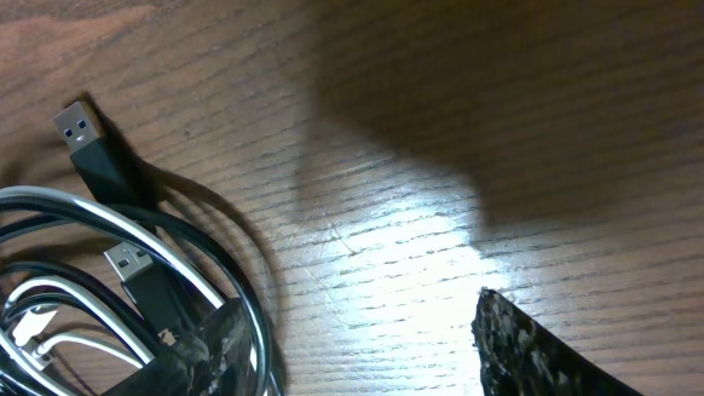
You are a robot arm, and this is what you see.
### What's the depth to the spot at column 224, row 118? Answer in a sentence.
I'd estimate 111 mm.

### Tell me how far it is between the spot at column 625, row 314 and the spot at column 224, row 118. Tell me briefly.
Around 126 mm, point to point.

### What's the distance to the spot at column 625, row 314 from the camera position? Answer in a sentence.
It's roughly 110 mm from the lens.

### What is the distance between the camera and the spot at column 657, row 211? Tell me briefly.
97 mm from the camera.

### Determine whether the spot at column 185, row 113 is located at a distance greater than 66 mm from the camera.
yes

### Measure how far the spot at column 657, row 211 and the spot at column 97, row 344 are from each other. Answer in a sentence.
It comes to 198 mm.

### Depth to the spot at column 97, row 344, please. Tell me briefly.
Maybe 159 mm.

